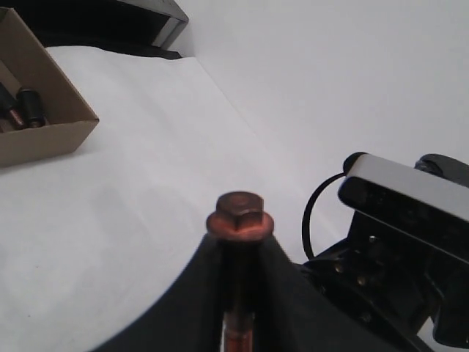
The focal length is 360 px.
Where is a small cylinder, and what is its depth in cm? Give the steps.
Position in the image: (28, 98)
Edge pixels: (22, 110), (42, 103)
Apparent span = √((42 - 22)² + (110 - 103)²) = 21 px
Real span ≈ 2.0 cm
Depth = focal length · real span / apparent span = 360 · 2.0 / 21 = 34.3 cm
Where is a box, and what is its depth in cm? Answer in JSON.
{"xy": [26, 65], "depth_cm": 36.9}
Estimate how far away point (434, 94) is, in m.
0.60
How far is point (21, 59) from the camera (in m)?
0.37
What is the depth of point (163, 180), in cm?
44.8
